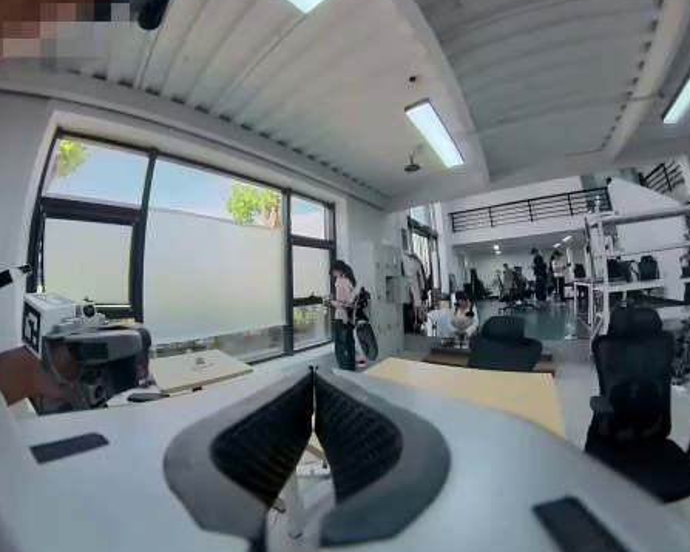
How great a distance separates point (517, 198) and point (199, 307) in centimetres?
685.0

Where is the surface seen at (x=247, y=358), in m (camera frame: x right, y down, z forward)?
(-1.069, 0.947, 2.435)

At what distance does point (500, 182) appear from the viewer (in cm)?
309.5

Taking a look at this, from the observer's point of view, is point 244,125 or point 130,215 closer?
point 130,215

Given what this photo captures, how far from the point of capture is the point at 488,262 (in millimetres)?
6102

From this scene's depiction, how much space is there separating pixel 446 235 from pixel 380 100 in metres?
4.776

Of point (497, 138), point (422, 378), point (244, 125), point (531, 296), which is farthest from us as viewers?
point (531, 296)

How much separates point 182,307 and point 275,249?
1.263 m

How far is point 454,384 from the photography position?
112.0 cm

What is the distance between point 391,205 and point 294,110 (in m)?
2.741

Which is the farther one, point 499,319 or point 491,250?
point 491,250

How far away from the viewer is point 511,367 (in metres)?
1.237

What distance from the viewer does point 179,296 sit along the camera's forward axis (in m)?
1.867

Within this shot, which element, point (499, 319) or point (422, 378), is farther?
point (499, 319)

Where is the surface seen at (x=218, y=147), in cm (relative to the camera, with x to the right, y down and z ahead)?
(-117.0, -121.0, 180.5)

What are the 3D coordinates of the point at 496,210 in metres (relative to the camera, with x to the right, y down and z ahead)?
(3.865, -1.579, 5.358)

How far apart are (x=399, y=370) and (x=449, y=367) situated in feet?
1.019

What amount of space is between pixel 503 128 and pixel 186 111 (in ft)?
10.416

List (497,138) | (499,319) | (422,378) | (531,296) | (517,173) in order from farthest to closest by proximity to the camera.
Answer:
(531,296)
(517,173)
(497,138)
(499,319)
(422,378)

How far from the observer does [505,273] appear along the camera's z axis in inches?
220.83

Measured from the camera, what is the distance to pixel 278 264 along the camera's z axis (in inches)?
109.51

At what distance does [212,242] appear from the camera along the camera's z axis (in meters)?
2.117

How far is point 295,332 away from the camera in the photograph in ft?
9.865
